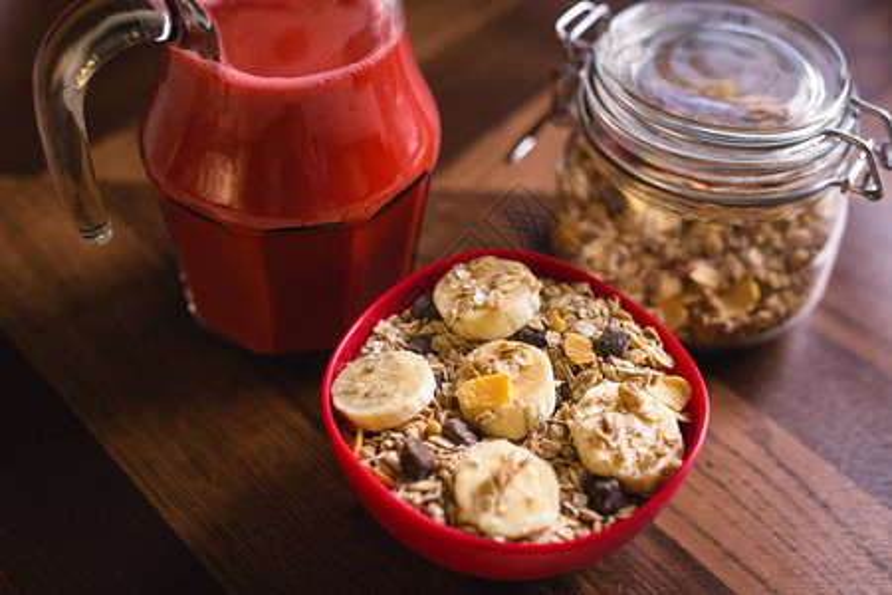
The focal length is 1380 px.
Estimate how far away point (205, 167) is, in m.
0.468
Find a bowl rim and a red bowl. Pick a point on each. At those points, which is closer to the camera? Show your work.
Bowl rim: at (556, 272), depth ≈ 48.8 cm
Red bowl: at (476, 546), depth ≈ 40.4 cm
Comparison: 40.4 < 48.8
Answer: red bowl
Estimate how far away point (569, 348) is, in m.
0.456
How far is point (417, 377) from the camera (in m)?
0.439
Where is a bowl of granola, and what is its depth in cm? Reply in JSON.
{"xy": [512, 415], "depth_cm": 43.3}
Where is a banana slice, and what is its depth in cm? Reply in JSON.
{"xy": [627, 437], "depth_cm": 42.7}
